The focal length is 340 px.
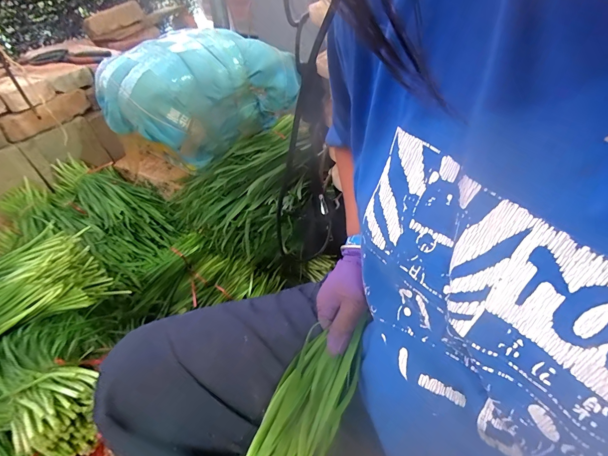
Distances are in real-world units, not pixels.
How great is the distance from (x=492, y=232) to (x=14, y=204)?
48.30 inches

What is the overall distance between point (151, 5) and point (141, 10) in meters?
0.091

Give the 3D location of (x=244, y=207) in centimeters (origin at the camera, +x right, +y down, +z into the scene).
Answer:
(-13.1, -4.5, 77.0)

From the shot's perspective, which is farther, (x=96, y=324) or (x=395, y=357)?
(x=96, y=324)

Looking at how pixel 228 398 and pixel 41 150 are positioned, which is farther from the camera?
pixel 41 150

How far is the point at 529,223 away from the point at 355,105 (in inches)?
6.23

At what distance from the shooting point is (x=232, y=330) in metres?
0.387

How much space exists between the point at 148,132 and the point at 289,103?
41.8cm

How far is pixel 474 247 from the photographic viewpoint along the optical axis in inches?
6.51

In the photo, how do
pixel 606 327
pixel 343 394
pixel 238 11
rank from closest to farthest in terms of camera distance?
pixel 606 327, pixel 343 394, pixel 238 11

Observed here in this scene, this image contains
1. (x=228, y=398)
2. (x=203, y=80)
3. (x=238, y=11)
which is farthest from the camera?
(x=238, y=11)

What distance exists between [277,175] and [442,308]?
0.663 metres

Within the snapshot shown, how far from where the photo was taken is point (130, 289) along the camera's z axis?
80.6cm

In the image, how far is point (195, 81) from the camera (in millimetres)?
853

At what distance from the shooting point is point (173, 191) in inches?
39.60

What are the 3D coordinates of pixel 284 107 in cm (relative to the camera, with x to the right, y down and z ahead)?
(-5.5, -37.3, 106.2)

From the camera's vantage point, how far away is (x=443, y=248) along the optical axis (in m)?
0.190

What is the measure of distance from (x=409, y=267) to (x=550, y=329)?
3.15 inches

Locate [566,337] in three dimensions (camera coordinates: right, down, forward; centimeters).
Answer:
(12.1, 5.1, 14.4)

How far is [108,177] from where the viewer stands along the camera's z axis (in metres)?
1.062

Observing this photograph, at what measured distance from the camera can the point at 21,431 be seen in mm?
447

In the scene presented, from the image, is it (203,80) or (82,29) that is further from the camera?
(82,29)

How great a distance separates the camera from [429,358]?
234 millimetres
